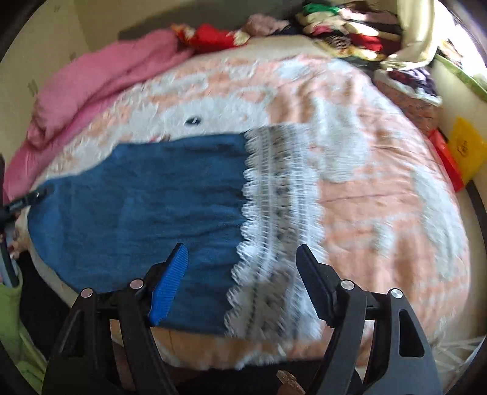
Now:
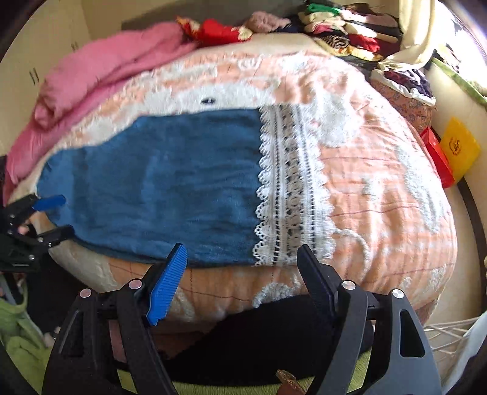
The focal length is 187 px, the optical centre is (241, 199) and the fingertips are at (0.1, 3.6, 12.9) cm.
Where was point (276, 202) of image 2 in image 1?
[258, 265]
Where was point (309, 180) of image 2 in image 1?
[303, 239]
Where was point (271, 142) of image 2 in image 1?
[259, 181]
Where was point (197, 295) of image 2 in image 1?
[178, 352]
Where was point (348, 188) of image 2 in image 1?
[354, 242]
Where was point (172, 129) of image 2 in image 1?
[148, 163]
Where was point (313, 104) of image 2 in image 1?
[313, 122]
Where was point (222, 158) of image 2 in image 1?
[200, 203]
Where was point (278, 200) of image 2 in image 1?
[262, 264]
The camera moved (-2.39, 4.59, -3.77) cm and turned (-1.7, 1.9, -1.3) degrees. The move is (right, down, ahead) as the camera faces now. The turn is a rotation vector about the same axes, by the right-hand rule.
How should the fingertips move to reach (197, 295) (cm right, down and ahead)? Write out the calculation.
Match in image 1: (178, 352)
Lens distortion: too large to triangulate
Depth ~ 16.7 cm
Right of the camera ~ -4.5 cm
Down from the camera ~ 9.8 cm
Offset = (right, down, depth) - fingertips = (-4.5, 9.8, 16.7) - (0.1, 3.6, 12.9) = (-4.6, 6.2, 3.8) cm
Would closing now pinch that exact spot? no
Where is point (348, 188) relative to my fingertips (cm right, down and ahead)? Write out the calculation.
Match in image 1: (354, 242)
Lens distortion: too large to triangulate
Depth ~ 18.1 cm
Right of the camera ~ 11.7 cm
Down from the camera ~ -1.2 cm
Offset = (right, down, depth) - fingertips = (11.7, -1.2, 18.1) - (0.1, 3.6, 12.9) = (11.6, -4.8, 5.2) cm
Would closing now pinch that exact spot? no
